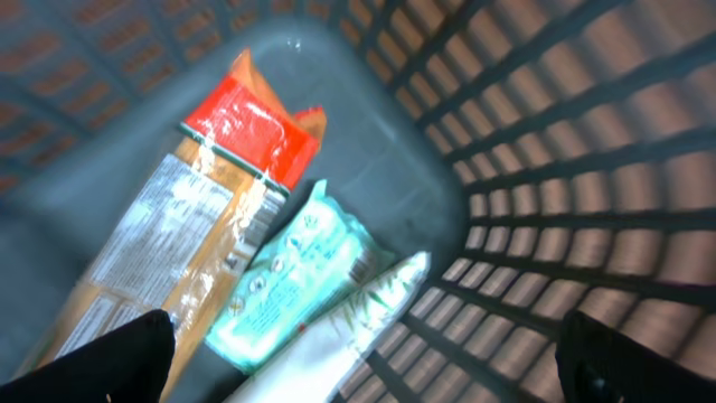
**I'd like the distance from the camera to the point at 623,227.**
17.8 cm from the camera.

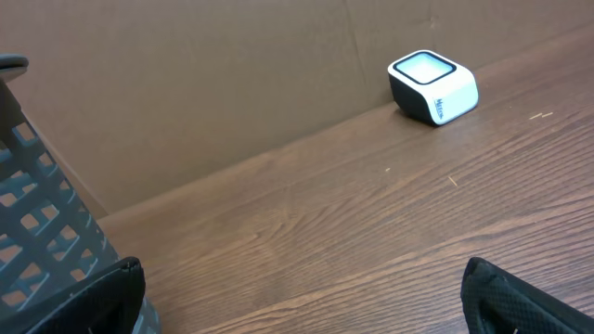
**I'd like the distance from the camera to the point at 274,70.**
58.1 cm from the camera.

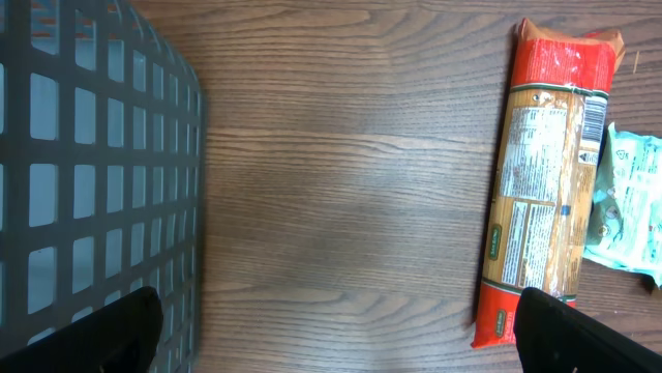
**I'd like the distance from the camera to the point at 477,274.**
33.4 cm from the camera.

